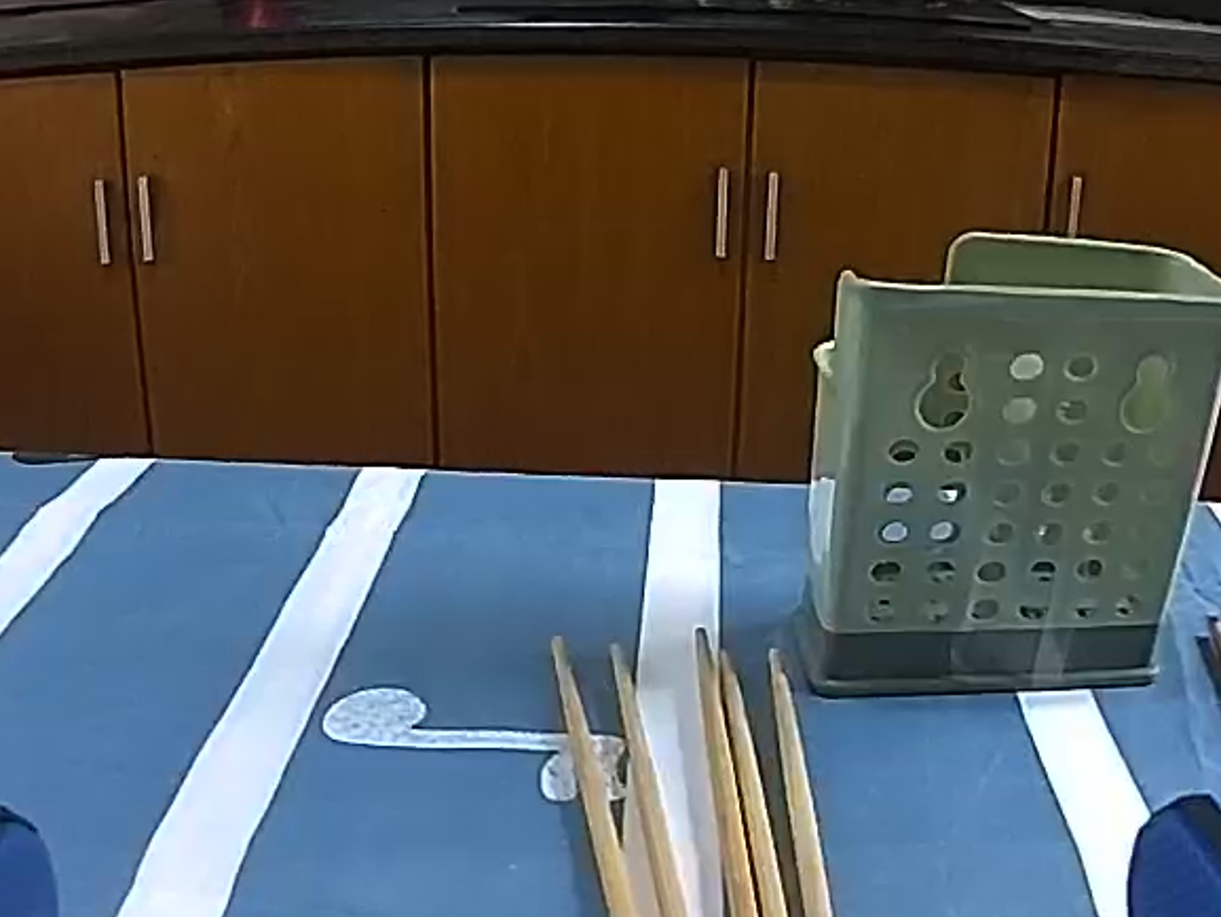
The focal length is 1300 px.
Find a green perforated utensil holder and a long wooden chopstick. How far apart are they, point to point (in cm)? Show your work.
Green perforated utensil holder: pixel (1019, 410), depth ≈ 38.9 cm
Long wooden chopstick: pixel (712, 717), depth ≈ 40.7 cm
Difference across the image ≈ 13.5 cm
Depth difference = 40.7 - 38.9 = 1.8 cm
Distance = sqrt(difference across the image^2 + depth difference^2) = sqrt(13.5^2 + 1.8^2) = 13.6 cm
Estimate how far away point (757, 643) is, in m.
0.459
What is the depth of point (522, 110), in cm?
148.2
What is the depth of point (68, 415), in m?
1.627
